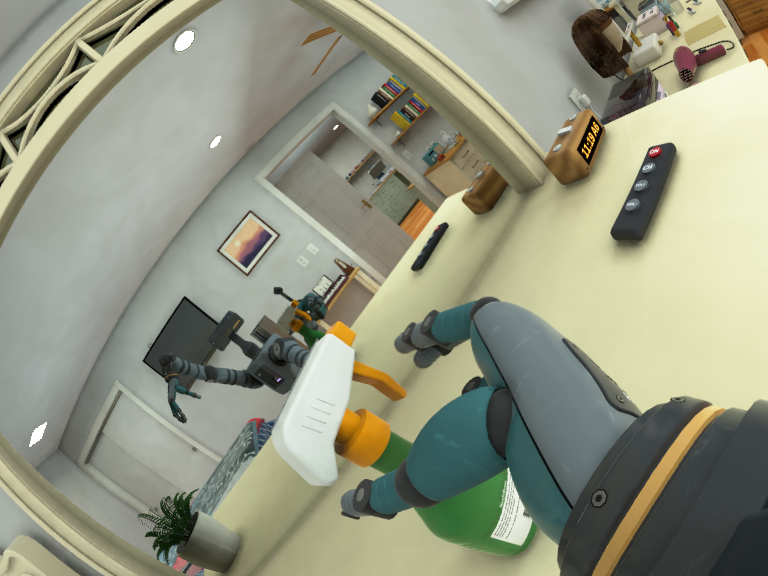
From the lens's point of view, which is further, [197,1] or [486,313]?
[197,1]

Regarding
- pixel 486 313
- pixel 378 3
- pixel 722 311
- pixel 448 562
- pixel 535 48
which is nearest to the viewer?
pixel 486 313

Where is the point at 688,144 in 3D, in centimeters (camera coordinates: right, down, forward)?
(41.8, -19.7, 28.8)

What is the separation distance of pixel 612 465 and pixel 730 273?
0.947 feet

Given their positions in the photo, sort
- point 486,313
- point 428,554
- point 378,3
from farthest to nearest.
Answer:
point 378,3 > point 428,554 > point 486,313

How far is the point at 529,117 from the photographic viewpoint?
2.510ft

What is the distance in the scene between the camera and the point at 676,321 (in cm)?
21.1

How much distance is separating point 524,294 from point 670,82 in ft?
3.275

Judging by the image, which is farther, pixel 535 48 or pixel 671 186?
pixel 535 48

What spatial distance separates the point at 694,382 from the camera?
166 millimetres

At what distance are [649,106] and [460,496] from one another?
69.3 cm

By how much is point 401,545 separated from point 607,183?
1.900 ft

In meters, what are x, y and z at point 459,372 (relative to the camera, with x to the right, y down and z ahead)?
(0.109, 0.122, 0.462)

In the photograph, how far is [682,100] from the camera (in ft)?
1.086

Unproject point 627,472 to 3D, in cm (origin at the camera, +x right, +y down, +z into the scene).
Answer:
(4.7, 3.5, 4.4)

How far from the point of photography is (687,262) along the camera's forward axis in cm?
22.8

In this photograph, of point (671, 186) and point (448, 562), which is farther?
point (671, 186)

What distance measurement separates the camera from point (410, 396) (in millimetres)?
528

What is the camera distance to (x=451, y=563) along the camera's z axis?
0.766 ft

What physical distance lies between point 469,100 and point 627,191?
367 millimetres

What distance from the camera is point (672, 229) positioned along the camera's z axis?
265 mm

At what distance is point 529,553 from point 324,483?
187 millimetres

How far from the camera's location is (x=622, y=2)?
1140 millimetres
